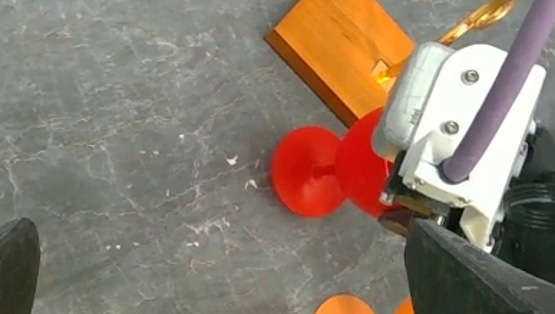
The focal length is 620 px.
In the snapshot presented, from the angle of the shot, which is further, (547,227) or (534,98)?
(547,227)

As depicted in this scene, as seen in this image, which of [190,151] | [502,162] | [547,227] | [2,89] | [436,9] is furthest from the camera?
[436,9]

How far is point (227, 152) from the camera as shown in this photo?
0.50 m

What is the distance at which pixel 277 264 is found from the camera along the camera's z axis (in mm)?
493

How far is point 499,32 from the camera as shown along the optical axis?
737 mm

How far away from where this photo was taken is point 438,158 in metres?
0.20

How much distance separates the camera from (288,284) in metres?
0.49

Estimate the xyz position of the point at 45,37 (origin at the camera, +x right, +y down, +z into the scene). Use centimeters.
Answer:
(-17.0, -8.7, 44.0)

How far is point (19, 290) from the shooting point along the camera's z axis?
130 mm

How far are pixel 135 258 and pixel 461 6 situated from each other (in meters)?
0.48

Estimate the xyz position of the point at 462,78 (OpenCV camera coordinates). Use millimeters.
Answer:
(63, -27, 217)

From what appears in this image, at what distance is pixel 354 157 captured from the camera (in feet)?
1.24

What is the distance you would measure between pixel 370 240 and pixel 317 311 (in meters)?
0.09

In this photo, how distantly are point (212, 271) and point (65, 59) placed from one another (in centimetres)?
19.1

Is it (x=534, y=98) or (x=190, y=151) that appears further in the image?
(x=190, y=151)

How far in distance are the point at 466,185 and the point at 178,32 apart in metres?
0.35

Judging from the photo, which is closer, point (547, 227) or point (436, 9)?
point (547, 227)

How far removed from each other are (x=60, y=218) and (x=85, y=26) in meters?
0.15

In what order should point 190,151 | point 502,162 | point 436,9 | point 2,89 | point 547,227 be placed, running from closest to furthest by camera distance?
point 502,162 < point 547,227 < point 2,89 < point 190,151 < point 436,9

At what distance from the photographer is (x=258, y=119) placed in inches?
20.51

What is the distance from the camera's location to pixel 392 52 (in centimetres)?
59.8

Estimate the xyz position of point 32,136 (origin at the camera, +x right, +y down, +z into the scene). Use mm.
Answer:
(-170, -14, 416)

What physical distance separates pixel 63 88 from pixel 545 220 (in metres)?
0.33
